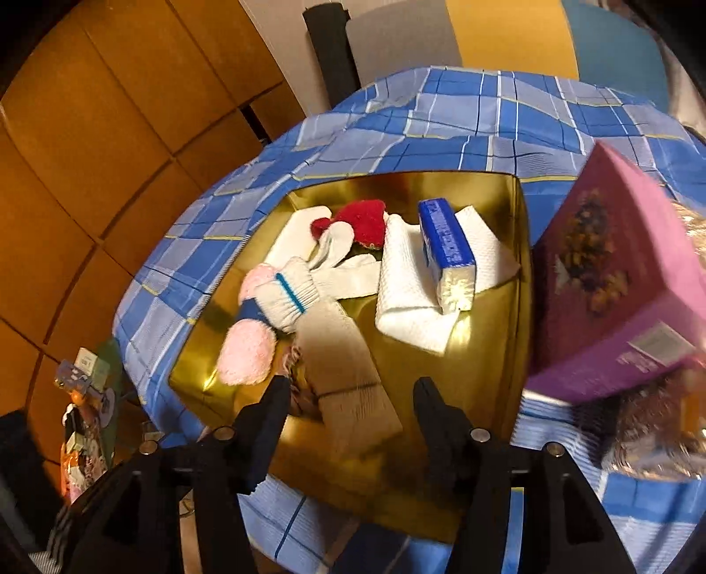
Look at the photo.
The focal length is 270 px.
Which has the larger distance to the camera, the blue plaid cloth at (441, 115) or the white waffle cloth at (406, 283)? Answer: The blue plaid cloth.
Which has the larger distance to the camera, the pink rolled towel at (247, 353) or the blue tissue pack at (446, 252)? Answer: The pink rolled towel.
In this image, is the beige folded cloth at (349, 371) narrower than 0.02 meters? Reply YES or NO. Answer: NO.
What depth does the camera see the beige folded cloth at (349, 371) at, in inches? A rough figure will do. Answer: Looks like 7 inches.
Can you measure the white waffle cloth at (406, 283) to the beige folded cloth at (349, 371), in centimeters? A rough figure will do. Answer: Around 8 centimeters, point to point.
